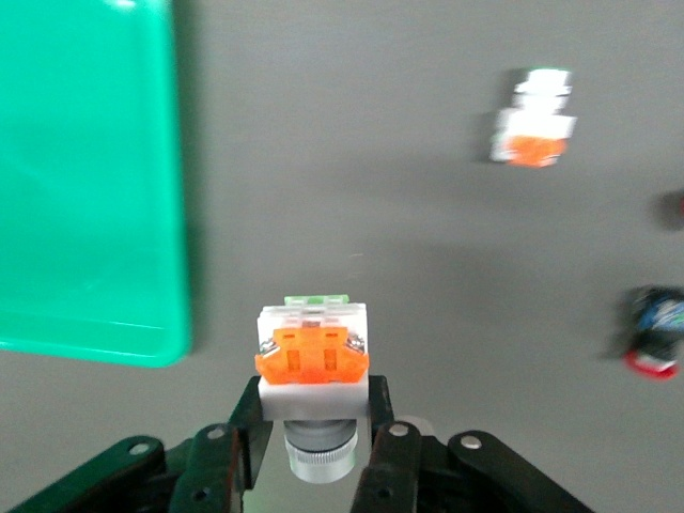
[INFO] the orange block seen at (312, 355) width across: 1.9 cm.
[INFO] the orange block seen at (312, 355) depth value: 13.7 cm.
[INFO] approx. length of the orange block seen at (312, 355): 3.8 cm.
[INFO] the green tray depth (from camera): 37.6 cm.
